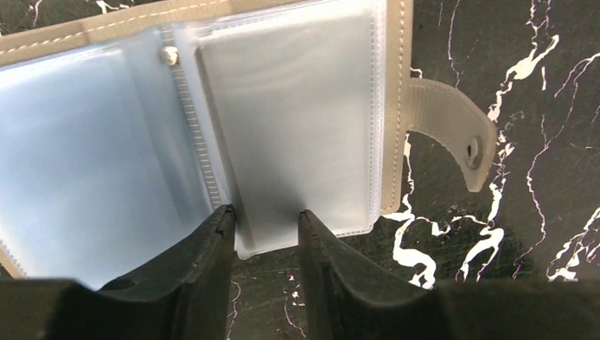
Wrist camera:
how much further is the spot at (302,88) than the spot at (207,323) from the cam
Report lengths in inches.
2.0in
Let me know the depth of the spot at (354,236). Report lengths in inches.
7.2in
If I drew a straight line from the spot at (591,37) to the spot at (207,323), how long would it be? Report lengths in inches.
7.0in
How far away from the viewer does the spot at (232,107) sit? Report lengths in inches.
4.9in
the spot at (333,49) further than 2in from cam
yes
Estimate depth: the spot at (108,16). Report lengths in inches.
4.2in
